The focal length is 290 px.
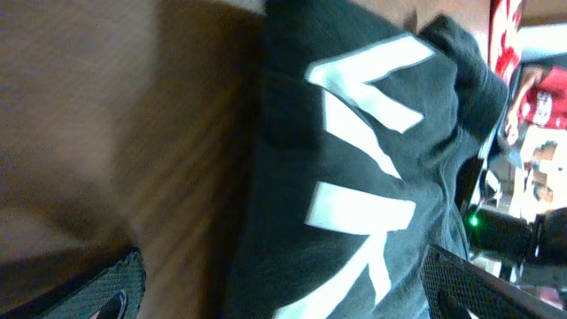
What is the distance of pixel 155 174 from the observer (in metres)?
0.10

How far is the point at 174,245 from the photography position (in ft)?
0.36

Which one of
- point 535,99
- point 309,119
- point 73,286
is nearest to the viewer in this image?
point 73,286

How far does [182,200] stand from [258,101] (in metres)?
0.05

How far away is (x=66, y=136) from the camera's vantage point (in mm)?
80

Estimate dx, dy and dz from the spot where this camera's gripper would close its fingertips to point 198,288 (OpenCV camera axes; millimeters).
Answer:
(-35, 20, 25)

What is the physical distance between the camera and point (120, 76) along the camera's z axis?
0.286 ft

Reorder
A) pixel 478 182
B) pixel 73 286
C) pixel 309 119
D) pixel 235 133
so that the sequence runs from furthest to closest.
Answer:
1. pixel 478 182
2. pixel 235 133
3. pixel 309 119
4. pixel 73 286

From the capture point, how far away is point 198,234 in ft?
0.38

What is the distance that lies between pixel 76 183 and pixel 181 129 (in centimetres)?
3.6

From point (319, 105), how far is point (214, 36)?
4.8cm

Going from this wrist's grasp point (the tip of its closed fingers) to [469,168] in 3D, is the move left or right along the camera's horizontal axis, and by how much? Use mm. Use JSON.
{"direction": "right", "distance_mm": 255}

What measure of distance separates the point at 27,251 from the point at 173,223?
0.04m

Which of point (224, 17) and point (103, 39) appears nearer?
point (103, 39)

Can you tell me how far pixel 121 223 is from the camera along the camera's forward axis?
0.10 m

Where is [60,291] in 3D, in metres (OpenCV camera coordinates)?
(-0.051, 0.030, 0.065)

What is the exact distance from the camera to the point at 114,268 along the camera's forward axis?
79 millimetres

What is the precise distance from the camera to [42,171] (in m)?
0.08

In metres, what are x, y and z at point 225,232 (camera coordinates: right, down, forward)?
(-0.026, 0.032, 0.126)

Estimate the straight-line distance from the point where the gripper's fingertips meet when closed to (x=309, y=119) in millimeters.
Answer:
48

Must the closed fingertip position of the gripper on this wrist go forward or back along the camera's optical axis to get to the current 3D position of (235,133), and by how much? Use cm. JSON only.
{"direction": "forward", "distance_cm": 2.5}

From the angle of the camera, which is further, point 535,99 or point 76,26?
point 535,99

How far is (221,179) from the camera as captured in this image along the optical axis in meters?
0.12

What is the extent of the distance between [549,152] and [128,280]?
288.7 cm

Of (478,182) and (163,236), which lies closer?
(163,236)

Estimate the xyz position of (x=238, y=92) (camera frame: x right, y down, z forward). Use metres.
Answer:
(-0.019, -0.028, 0.119)
